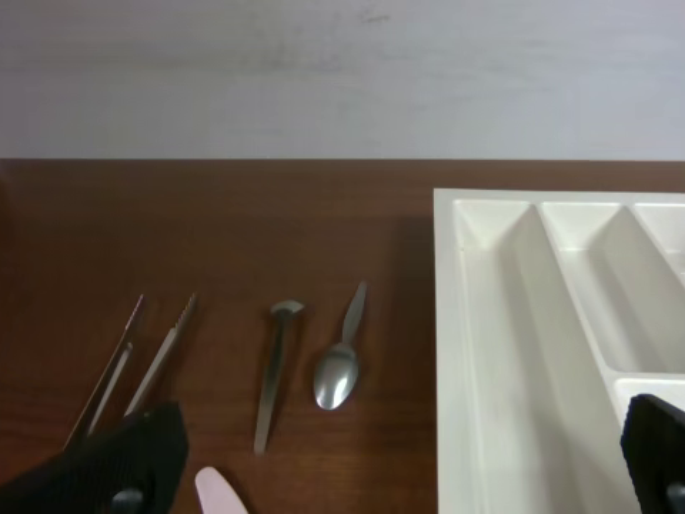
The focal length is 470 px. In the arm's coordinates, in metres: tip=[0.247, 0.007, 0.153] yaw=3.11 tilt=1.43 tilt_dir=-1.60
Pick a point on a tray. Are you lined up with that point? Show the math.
Tray: pixel (611, 290)
Where the gripper would land, going straight down: below the image
Error right in the image ≈ 0.176 m
Error up in the image ≈ 0.253 m
Image right, in the arm's axes = (cos(yaw), sin(yaw)) = (cos(3.11), sin(3.11)) = (-1.000, 0.032)
Image up, in the arm's axes = (-sin(yaw), cos(yaw)) = (-0.032, -1.000)
Move = error right × image right + error up × image up = 0.176 × (-1.000, 0.032) + 0.253 × (-0.032, -1.000) = (-0.184, -0.247) m
Target = tip + move = (0.247, 0.007) + (-0.184, -0.247) = (0.063, -0.240) m
Length of the move = √((-0.184)² + (-0.247)²) = 0.308 m
Lined up (within 0.02 m)? 0.308 ≥ 0.02, so no
